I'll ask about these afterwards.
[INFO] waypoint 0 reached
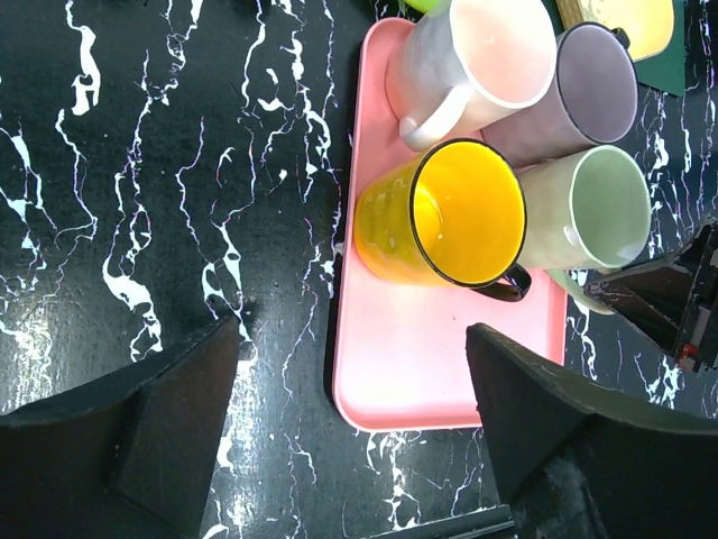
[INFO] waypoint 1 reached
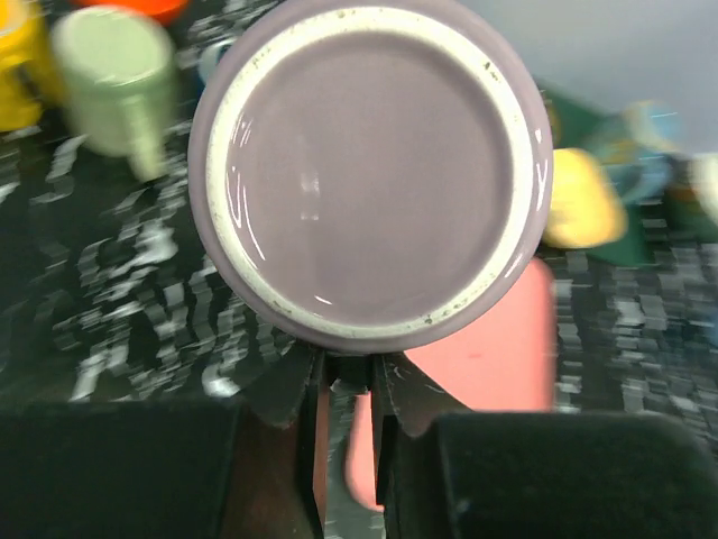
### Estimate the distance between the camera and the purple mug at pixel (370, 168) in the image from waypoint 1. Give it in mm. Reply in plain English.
I'd say 91 millimeters.

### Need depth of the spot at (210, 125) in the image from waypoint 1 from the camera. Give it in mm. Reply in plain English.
Approximately 90 millimeters.

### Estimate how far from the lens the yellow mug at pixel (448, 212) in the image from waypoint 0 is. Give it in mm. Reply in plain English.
Close to 323 millimeters.

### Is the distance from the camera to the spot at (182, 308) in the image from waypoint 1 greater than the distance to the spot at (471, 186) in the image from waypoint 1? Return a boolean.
True

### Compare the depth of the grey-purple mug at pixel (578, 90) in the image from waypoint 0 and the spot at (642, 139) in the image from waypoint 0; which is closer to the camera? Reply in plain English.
The grey-purple mug at pixel (578, 90) in the image from waypoint 0, it seems.

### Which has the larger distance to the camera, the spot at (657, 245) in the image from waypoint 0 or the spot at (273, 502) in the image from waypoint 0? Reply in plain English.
The farther one is the spot at (657, 245) in the image from waypoint 0.

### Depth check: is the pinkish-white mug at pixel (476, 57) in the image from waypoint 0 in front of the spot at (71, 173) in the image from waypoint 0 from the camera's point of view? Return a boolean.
False

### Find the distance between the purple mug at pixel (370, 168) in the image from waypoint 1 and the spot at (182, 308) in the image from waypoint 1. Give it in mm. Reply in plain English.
327 millimeters or so.

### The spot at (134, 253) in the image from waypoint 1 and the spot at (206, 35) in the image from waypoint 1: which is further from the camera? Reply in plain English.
The spot at (206, 35) in the image from waypoint 1, by depth.

